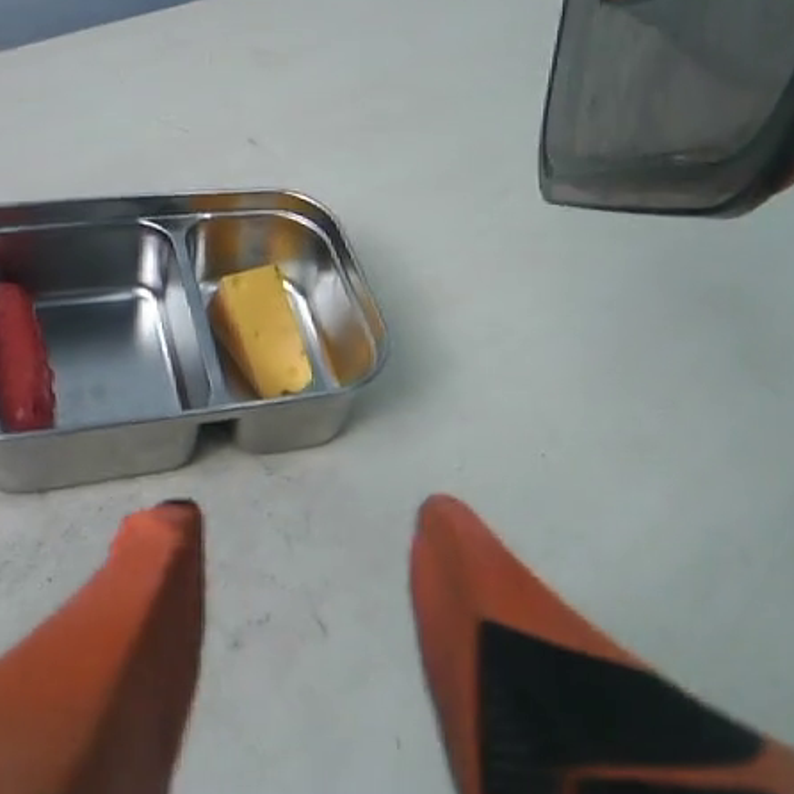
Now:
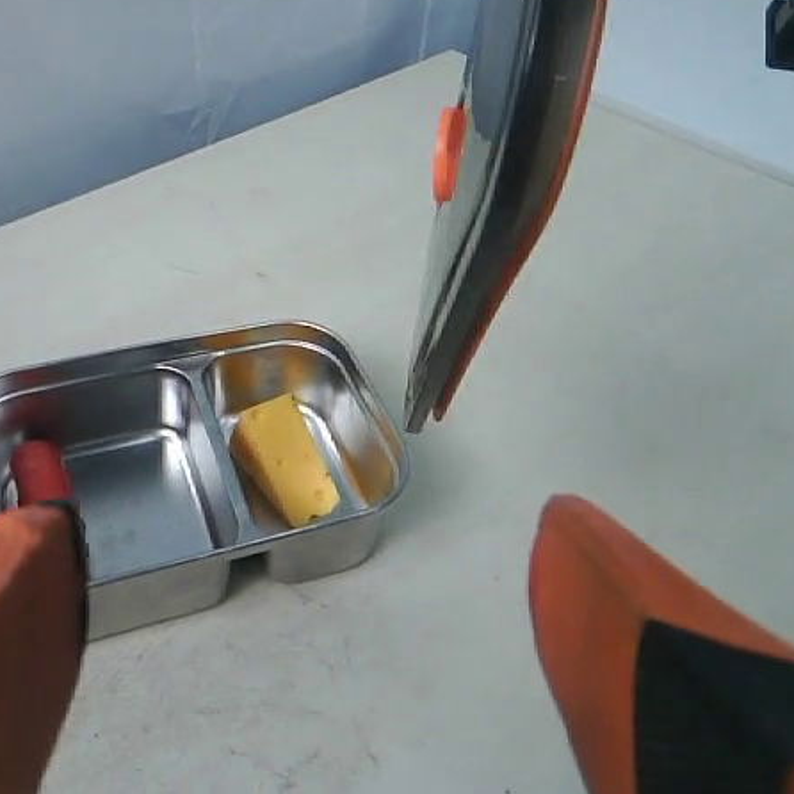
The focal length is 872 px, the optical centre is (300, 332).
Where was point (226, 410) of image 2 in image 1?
[207, 275]
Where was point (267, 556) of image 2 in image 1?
[236, 424]
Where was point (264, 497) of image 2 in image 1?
[237, 367]
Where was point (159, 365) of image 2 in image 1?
[141, 220]
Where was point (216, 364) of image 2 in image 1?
[200, 226]
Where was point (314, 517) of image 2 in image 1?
[285, 391]
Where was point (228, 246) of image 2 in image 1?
[223, 107]
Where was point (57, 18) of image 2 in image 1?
out of view
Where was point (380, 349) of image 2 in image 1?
[372, 231]
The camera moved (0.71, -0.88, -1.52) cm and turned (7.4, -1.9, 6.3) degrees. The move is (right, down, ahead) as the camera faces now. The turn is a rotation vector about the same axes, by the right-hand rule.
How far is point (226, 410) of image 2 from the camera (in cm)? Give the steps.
In image 1: (207, 275)
Lens distortion: small
Without the rotation = (207, 275) rotated by (-7.4, 1.9, -6.3) degrees = (237, 397)
Parallax in y = 397 − 410 = -13 px
Pixels from centre = 397 − 332 = 65 px
Depth = (focal length × move down − pixels from centre × move ahead) / parallax = (872 × (-0.88) − 65 × (-1.52)) / (-13) = (-767.36 − (-98.8)) / (-13) = -668.56 / (-13) = 51.4 cm
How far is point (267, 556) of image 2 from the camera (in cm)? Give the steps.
In image 1: (236, 424)
Lens distortion: small
Without the rotation = (236, 424) rotated by (-7.4, 1.9, -6.3) degrees = (281, 545)
Parallax in x = 281 − 267 = 14 px
Pixels from centre = 281 − 300 = -19 px
Depth = (focal length × move right − pixels from centre × move ahead) / parallax = (872 × 0.71 − (-19) × (-1.52)) / 14 = (619.12 − 28.88) / 14 = 590.24 / 14 = 42.2 cm
